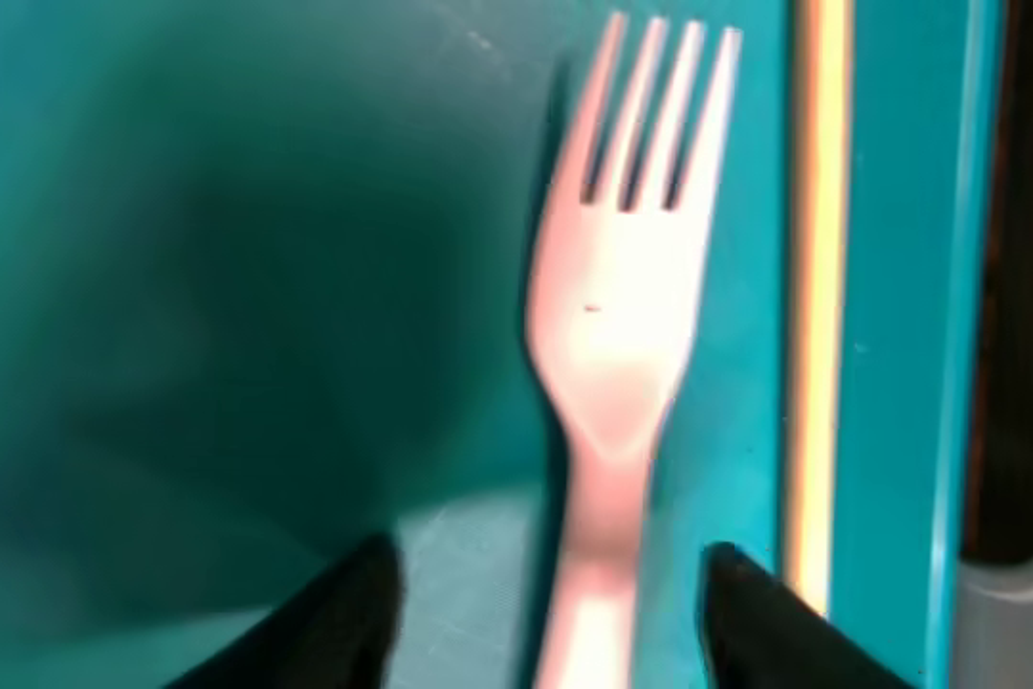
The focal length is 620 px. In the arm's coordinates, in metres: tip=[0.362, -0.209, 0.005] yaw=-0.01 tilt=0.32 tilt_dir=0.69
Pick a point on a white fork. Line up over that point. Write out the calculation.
White fork: at (616, 278)
Going straight down, the gripper lands at: (533, 538)
Gap right in the picture ≈ 0.011 m
Gap up in the picture ≈ 0.044 m
Picture right, in the arm's axes = (cos(yaw), sin(yaw)) = (cos(-0.01), sin(-0.01)) = (1.000, -0.010)
Picture up, in the arm's axes = (-sin(yaw), cos(yaw)) = (0.010, 1.000)
Move = gap right × picture right + gap up × picture up = 0.011 × (1.000, -0.010) + 0.044 × (0.010, 1.000) = (0.011, 0.044) m
New position = tip + move = (0.362, -0.209) + (0.011, 0.044) = (0.373, -0.165) m
Distance to move = √(0.011² + 0.044²) = 0.045 m
Lined up before the move (within 0.02 m)? 0.045 ≥ 0.02, so no
